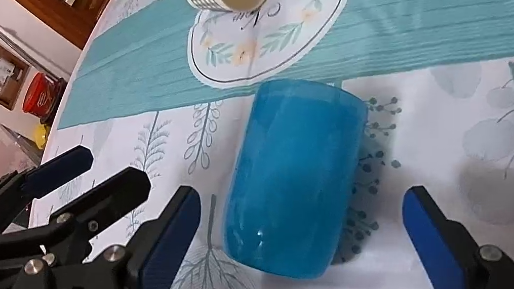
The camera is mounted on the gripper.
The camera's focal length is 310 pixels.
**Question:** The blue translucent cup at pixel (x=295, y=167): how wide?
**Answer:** 2.4 inches

